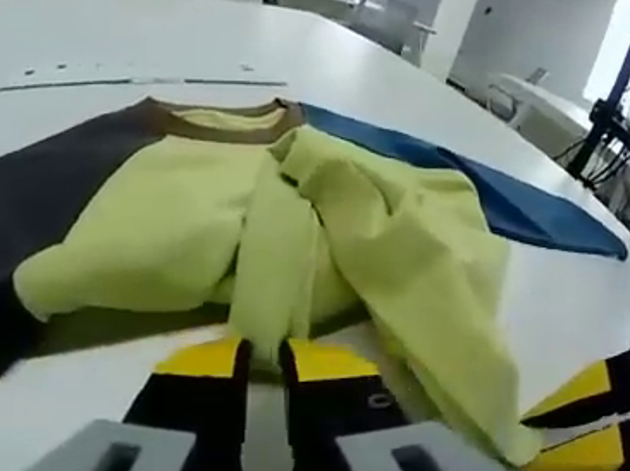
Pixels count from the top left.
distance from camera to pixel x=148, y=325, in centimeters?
Approx. 12.3cm.

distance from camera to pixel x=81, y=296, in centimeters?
Approx. 10.5cm.

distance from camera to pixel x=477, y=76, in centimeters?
Approx. 446.4cm.

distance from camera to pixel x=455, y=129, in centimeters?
Approx. 43.0cm.

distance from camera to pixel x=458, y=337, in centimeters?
Approx. 12.4cm.

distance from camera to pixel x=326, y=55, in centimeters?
Approx. 51.7cm.

